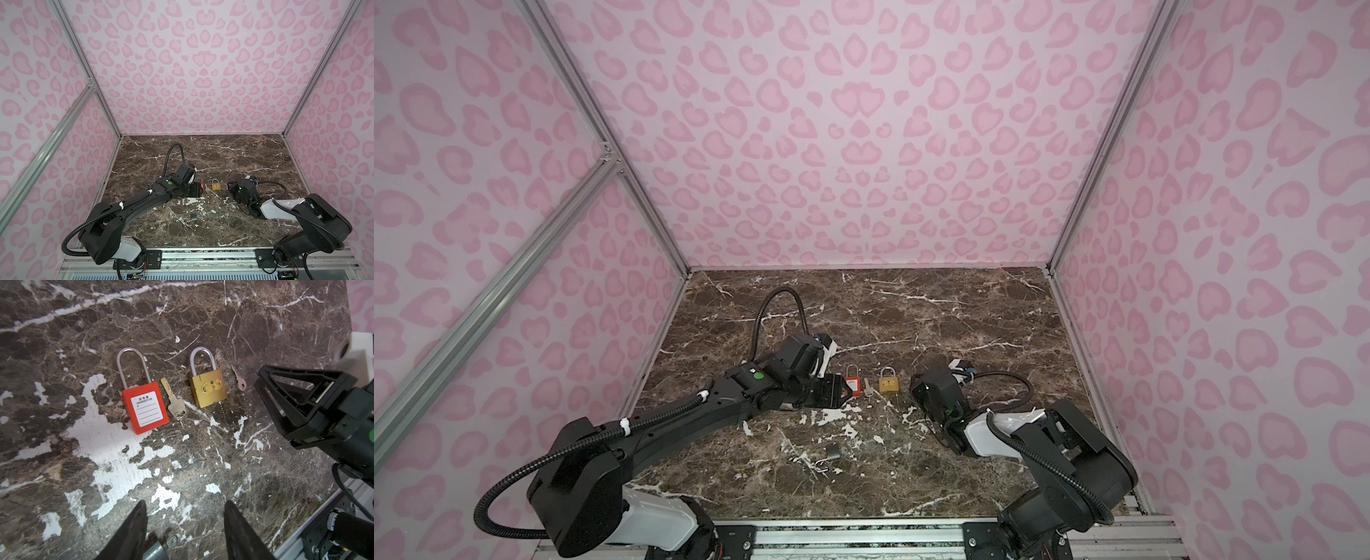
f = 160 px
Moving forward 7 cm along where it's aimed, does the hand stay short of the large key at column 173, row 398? Yes.
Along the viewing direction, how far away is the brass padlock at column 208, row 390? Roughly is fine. About 20 cm.
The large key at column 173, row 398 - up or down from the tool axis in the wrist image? Up.
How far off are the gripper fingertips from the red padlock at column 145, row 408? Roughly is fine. About 10 cm.
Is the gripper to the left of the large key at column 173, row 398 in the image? No.
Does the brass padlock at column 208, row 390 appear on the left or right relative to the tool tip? Right.
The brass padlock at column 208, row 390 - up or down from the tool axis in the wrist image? Up.
